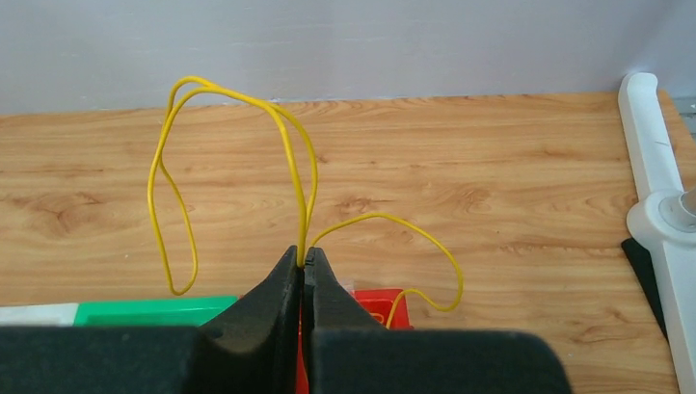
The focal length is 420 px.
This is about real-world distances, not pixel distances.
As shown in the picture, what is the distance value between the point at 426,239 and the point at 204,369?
37.7 cm

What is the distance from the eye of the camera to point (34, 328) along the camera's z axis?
3.3cm

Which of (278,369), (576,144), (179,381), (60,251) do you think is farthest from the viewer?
(576,144)

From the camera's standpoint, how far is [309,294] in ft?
0.326

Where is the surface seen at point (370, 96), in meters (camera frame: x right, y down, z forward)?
(0.026, -0.120, 0.501)

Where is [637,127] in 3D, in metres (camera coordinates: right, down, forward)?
(0.298, -0.071, 0.444)

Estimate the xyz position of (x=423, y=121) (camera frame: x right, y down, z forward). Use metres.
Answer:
(0.086, -0.086, 0.482)

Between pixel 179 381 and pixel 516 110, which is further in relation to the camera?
pixel 516 110

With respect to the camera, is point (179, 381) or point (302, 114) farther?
point (302, 114)

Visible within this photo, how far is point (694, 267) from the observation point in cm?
36.1

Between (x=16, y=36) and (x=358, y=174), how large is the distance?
389 millimetres

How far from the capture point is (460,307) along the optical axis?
0.368m

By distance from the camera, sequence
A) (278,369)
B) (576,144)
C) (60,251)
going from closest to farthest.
1. (278,369)
2. (60,251)
3. (576,144)

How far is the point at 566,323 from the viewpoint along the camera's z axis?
0.359 meters

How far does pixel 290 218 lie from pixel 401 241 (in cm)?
11.3

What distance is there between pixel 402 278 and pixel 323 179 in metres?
0.135

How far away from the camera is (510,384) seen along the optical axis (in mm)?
32

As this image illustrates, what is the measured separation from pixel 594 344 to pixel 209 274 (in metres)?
0.341

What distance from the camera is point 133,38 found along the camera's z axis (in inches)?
16.60

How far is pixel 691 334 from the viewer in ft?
1.091

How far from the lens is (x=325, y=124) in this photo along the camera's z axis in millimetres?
483

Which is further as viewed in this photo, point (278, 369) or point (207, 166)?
point (207, 166)

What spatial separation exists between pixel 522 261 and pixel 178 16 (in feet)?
1.335
